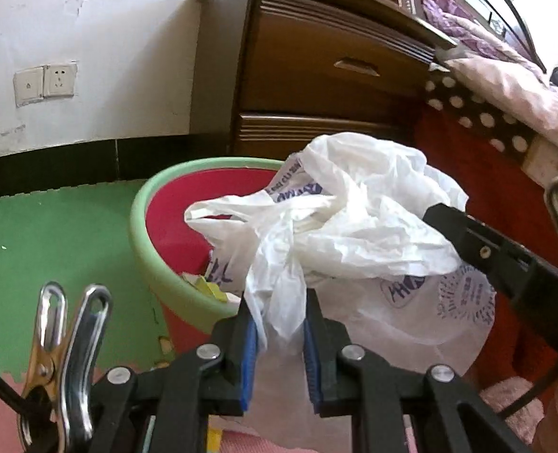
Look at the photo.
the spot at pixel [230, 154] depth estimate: 44 centimetres
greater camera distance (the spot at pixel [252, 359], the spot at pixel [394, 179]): the spot at pixel [394, 179]
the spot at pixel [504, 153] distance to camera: 39 centimetres
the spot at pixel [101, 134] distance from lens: 63 centimetres
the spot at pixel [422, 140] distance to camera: 55 centimetres
